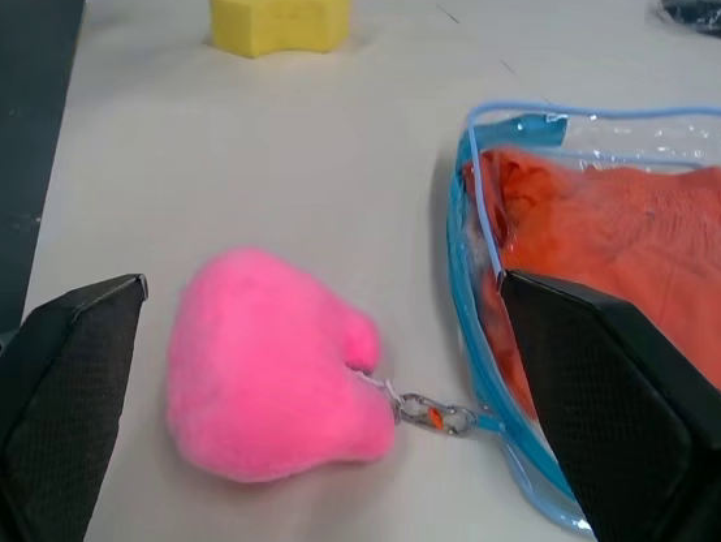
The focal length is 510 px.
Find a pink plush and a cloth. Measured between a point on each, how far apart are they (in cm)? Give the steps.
Pink plush: at (268, 399), depth ~ 16.7 cm
Cloth: at (633, 233), depth ~ 25.0 cm
Difference across the image ~ 18.3 cm
Depth difference = 25.0 - 16.7 = 8.3 cm
Straight-line distance = sqrt(difference across the image**2 + depth difference**2) = sqrt(18.3**2 + 8.3**2) = 20.1 cm
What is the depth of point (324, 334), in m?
0.19
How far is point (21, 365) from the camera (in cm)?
6.3
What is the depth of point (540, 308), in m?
0.09
